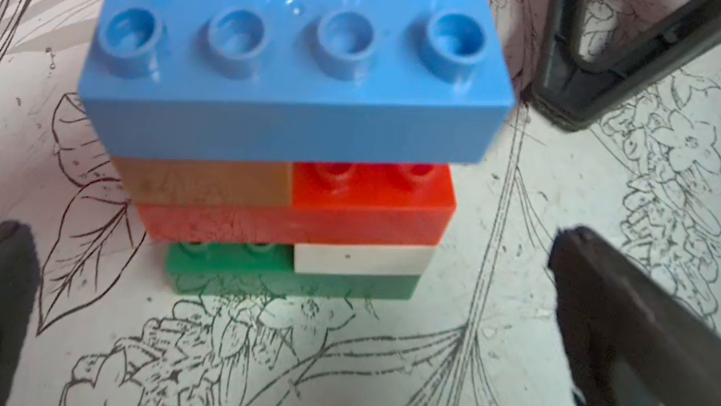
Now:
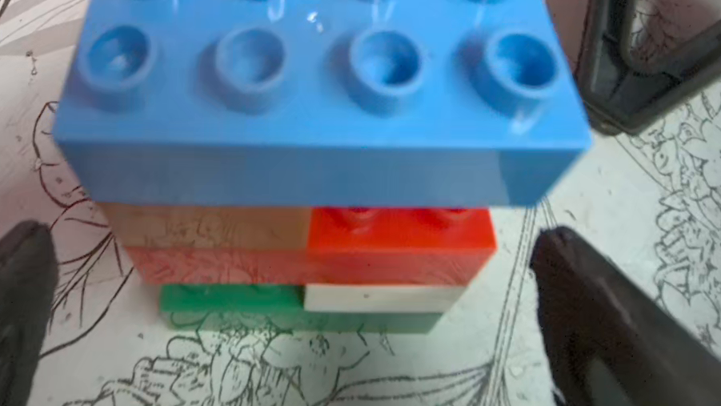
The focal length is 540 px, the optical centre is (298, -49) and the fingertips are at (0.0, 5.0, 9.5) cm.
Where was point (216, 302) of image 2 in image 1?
[216, 265]
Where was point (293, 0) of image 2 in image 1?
out of view
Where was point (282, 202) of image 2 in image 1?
[267, 157]
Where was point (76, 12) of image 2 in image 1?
[91, 11]
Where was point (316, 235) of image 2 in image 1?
[299, 194]
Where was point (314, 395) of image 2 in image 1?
[304, 352]
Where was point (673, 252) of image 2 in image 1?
[637, 229]
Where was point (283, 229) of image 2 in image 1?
[270, 183]
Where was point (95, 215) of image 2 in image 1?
[109, 193]
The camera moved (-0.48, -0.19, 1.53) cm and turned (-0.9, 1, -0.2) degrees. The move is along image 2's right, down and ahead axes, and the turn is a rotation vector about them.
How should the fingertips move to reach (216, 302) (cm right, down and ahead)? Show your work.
Same point in image 1: (216, 265)
Lens distortion: small
With the camera's turn undone = (216, 265) rotated by (0.9, -1, 0.2) degrees = (206, 254)
Shift in y = 254 − 302 = -48 px
Pixels from centre = 254 − (-49) = 303 px
Depth = (focal length × move down − pixels from centre × move ahead) ÷ shift = (540 × (-0.19) − 303 × 1.53) ÷ (-48) = (-102.6 − 463.59) ÷ (-48) = -566.19 ÷ (-48) = 11.8 cm
Right of the camera ≈ -1.8 cm
Down from the camera ≈ 7.2 cm
Offset = (right, down, depth) − fingertips = (-1.8, 7.2, 11.8) − (0.0, 5.0, 9.5) = (-1.8, 2.2, 2.3) cm
Would the fingertips close on that exact spot? no
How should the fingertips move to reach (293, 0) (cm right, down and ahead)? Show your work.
Same point in image 1: out of view, so can't triangulate
Depth ≈ 7.5 cm
Right of the camera = (x − centre x) × depth ÷ focal length = (293 − 298) × 7.5 ÷ 540 = -0.1 cm
Down from the camera = (y − centre y) × depth ÷ focal length = (0 − (-49)) × 7.5 ÷ 540 = 0.7 cm
Offset = (right, down, depth) − fingertips = (-0.1, 0.7, 7.5) − (0.0, 5.0, 9.5) = (-0.1, -4.3, -2.0) cm
Would the fingertips close on that exact spot? no
